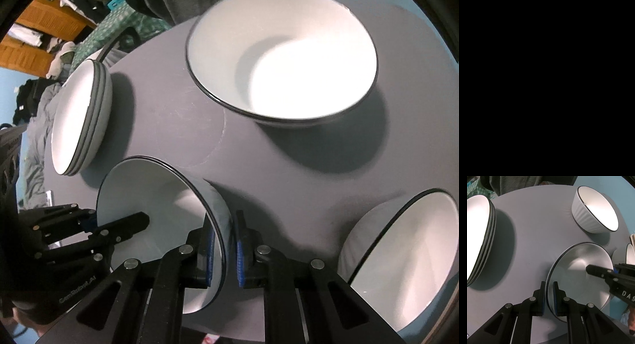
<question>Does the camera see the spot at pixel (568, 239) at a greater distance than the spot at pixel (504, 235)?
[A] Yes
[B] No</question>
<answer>[A] Yes</answer>
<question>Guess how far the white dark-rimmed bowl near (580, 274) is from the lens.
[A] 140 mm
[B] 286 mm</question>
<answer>[A] 140 mm</answer>
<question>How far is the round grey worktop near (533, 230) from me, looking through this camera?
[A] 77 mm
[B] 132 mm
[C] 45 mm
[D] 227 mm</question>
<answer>[B] 132 mm</answer>
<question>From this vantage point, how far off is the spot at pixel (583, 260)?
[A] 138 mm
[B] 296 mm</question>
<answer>[A] 138 mm</answer>
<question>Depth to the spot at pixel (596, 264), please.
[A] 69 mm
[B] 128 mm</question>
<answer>[B] 128 mm</answer>
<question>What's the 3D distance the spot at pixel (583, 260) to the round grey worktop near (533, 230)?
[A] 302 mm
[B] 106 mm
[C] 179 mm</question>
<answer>[B] 106 mm</answer>
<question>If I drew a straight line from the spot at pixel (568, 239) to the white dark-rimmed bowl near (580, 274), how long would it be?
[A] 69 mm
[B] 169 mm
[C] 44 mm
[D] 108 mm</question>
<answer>[A] 69 mm</answer>
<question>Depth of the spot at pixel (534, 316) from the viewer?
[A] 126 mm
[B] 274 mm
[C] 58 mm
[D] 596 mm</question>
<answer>[A] 126 mm</answer>
